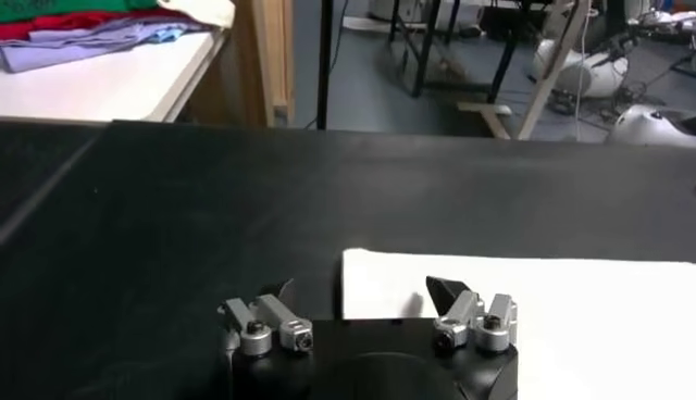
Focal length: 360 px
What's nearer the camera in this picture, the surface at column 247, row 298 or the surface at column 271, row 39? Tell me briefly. It looks like the surface at column 247, row 298 is nearer.
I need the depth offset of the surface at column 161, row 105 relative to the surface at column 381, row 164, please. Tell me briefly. The surface at column 161, row 105 is farther by 7.5 centimeters.
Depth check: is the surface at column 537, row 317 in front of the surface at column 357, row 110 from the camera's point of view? Yes
